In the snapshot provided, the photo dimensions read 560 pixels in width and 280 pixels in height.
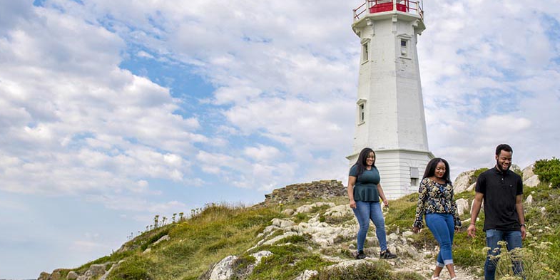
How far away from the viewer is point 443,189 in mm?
9766

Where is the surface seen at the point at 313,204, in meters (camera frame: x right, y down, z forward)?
(1.59, 3.08, 24.62)

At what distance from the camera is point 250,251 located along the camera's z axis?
13264mm

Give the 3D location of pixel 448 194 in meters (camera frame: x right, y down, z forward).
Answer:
(3.19, 1.04, 9.78)

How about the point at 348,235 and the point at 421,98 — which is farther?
the point at 421,98

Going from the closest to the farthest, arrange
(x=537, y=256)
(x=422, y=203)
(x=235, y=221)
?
(x=537, y=256)
(x=422, y=203)
(x=235, y=221)

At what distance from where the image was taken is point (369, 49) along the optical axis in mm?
31630

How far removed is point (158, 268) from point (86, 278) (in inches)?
190

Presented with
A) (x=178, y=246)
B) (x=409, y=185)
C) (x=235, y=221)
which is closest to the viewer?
(x=178, y=246)

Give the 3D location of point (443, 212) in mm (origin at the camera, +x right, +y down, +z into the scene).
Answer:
(3067, 1367, 9703)

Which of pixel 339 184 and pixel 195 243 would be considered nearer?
pixel 195 243

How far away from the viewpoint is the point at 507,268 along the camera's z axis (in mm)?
7802

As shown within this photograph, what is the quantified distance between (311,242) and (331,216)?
20.7 feet

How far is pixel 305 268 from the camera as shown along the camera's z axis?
10477 mm

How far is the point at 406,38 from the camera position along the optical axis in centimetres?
3122

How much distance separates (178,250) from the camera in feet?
58.9

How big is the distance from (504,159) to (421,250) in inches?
235

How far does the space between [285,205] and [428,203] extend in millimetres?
19050

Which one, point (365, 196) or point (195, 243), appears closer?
point (365, 196)

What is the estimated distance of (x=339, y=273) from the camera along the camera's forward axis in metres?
9.64

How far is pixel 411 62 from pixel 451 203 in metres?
22.6

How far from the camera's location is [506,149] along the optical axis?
28.5 feet

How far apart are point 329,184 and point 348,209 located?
1253 centimetres
